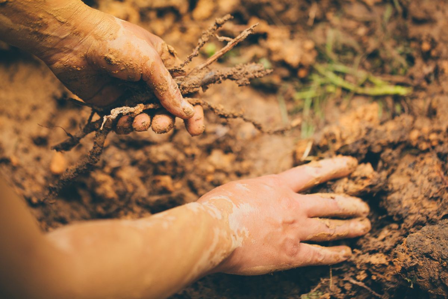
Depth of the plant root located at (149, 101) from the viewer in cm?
42 centimeters
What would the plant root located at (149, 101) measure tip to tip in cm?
36 centimeters
